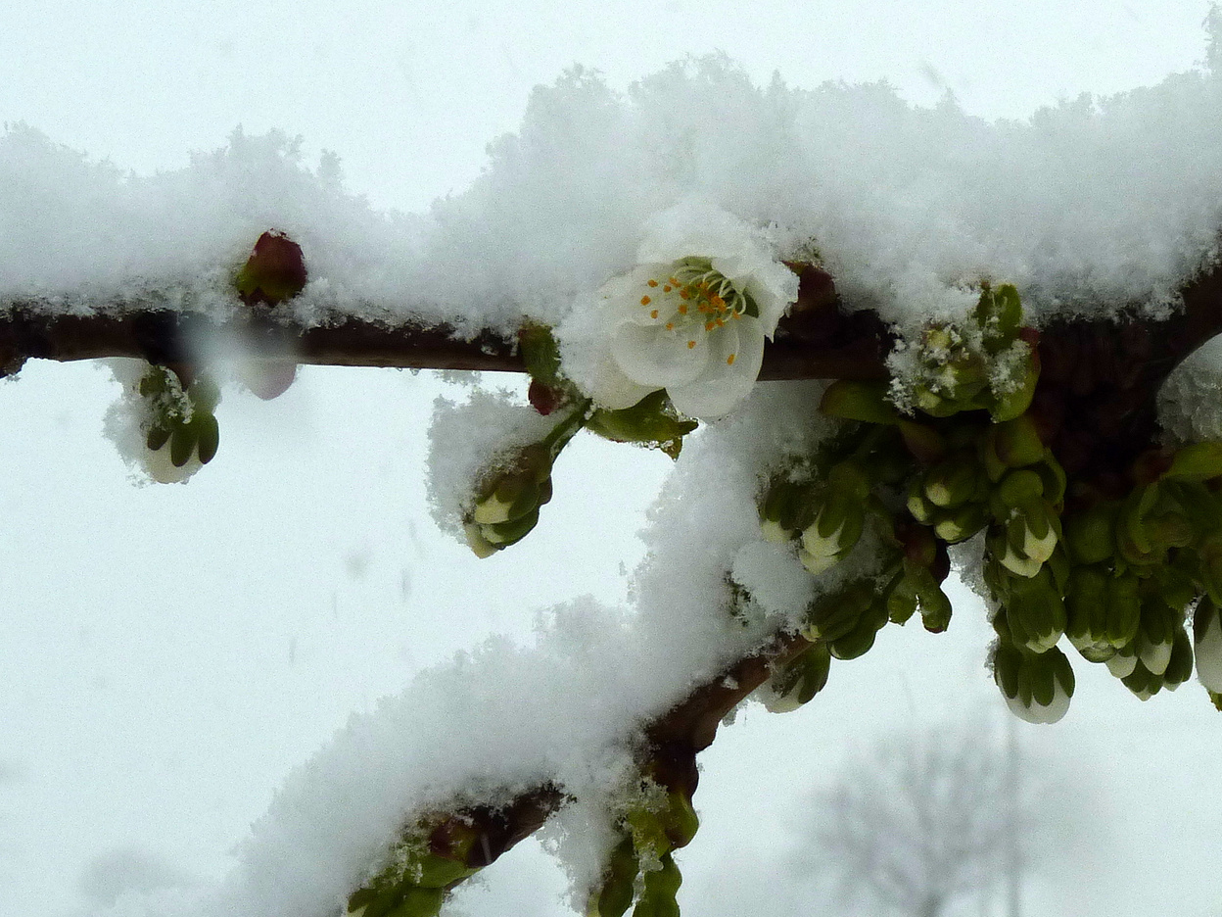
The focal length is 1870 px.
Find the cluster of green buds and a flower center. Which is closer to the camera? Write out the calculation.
Cluster of green buds: pixel (1024, 531), depth: about 23.1 cm
Flower center: pixel (695, 296), depth: about 20.8 cm
Depths: 20.8 < 23.1
Answer: flower center
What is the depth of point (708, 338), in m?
0.216
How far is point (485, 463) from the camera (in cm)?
23.8
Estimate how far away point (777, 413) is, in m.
0.249
